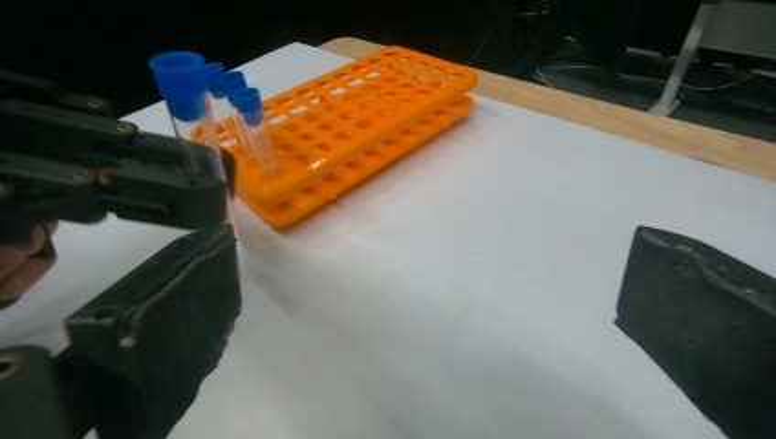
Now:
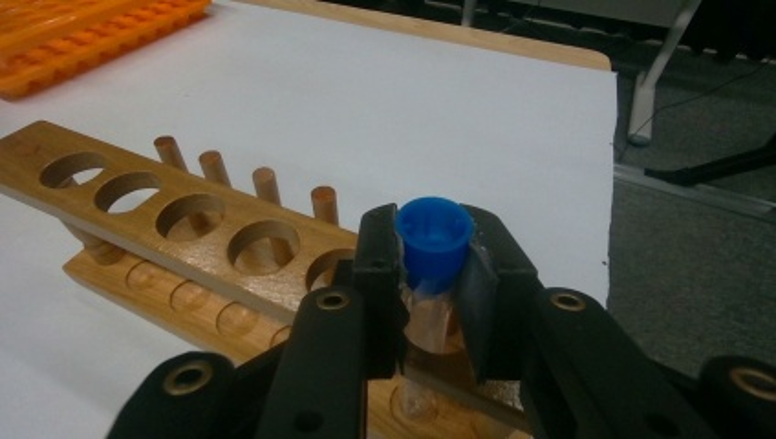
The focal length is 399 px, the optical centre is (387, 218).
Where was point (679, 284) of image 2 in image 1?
out of view
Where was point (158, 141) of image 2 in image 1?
out of view
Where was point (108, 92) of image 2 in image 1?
[376, 232]
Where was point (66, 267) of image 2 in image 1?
out of view
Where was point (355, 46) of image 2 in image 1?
[677, 191]
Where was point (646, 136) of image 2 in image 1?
out of view
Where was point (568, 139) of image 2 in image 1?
out of view
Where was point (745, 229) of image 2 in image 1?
out of view
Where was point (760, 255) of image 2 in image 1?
out of view
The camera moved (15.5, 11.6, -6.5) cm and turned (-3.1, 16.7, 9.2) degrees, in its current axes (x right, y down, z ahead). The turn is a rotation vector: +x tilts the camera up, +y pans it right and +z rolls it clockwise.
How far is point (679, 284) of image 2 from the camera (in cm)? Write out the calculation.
In image 1: out of view, so can't triangulate
Depth ~ 95.4 cm
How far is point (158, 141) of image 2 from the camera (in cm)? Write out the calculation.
In image 1: out of view, so can't triangulate
Depth ~ 18.7 cm
